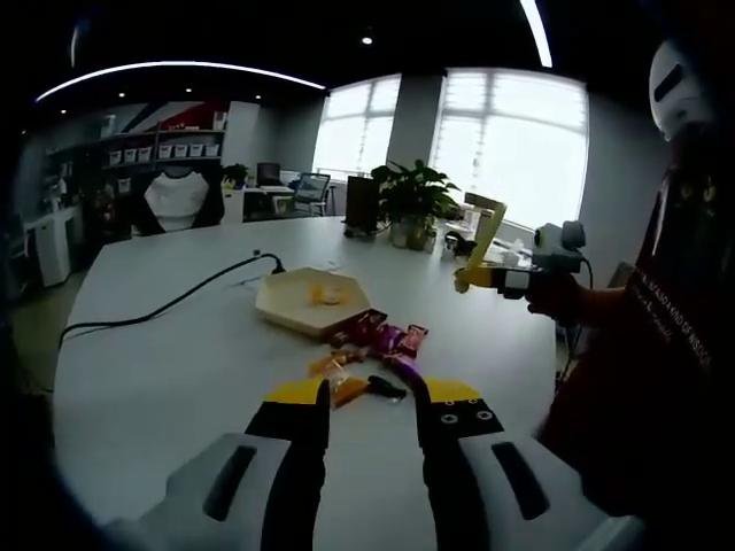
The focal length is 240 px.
Which object lies further away from the lens, the spot at pixel x=480, y=165 or the spot at pixel x=377, y=217? Use a full sentence.
Answer: Between the spot at pixel x=480, y=165 and the spot at pixel x=377, y=217, the greater distance from the camera belongs to the spot at pixel x=480, y=165.
depth check: the spot at pixel x=334, y=178 beyond the spot at pixel x=447, y=198?
Answer: yes
Which is farther away in this picture, the spot at pixel x=567, y=171 or the spot at pixel x=388, y=292? Use a full sentence.
Answer: Of the spot at pixel x=567, y=171 and the spot at pixel x=388, y=292, the more distant from the viewpoint is the spot at pixel x=567, y=171.
Camera distance of the spot at pixel x=415, y=145 (m)? Use a full sentence.
Answer: The distance between the lens and the spot at pixel x=415, y=145 is 2.52 m.
